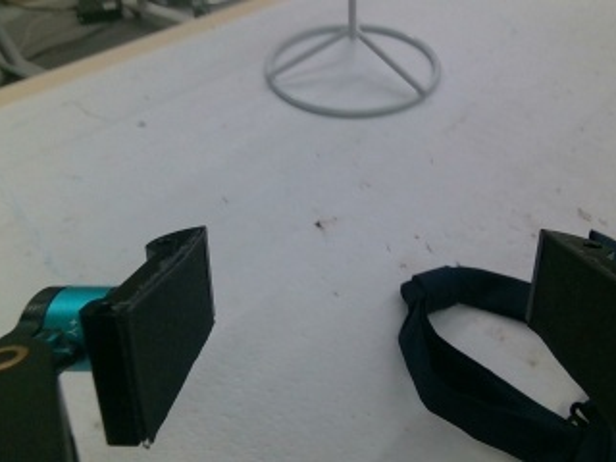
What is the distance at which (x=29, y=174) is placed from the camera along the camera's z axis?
0.881 ft

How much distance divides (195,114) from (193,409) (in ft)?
0.675

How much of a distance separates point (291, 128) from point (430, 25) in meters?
0.191

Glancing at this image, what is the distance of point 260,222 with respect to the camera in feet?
0.767

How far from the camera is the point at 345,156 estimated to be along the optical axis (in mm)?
265

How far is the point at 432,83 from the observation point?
12.10 inches

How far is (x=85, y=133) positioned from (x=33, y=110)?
2.25 inches

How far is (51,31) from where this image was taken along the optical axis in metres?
1.913

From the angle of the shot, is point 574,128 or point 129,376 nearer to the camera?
point 129,376

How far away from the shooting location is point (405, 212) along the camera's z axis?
232mm

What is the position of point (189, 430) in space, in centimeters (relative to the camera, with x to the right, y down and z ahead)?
(-4.6, 7.8, 16.5)

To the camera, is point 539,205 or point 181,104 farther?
point 181,104

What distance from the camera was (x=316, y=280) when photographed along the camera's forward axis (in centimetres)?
20.7

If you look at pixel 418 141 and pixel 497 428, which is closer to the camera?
pixel 497 428

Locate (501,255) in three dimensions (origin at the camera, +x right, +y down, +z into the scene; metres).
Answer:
(0.100, 0.012, 0.210)

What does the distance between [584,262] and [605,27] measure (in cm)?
40.5

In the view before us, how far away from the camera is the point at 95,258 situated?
0.222 metres

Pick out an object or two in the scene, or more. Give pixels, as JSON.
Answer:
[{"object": "bow tie", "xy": [487, 380]}]
